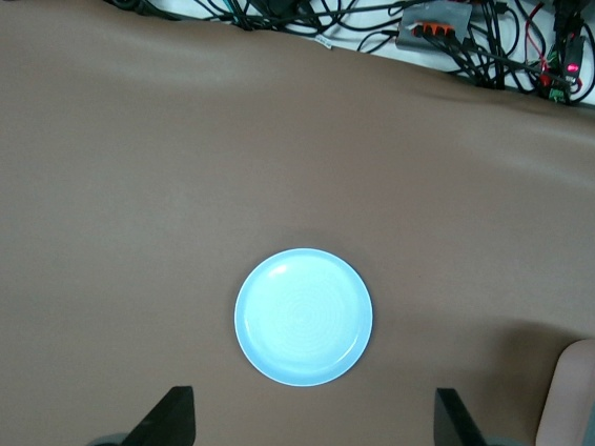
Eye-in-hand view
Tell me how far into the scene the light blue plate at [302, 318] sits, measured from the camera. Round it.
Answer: 56 cm.
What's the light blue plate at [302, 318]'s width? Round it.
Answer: 19 cm.
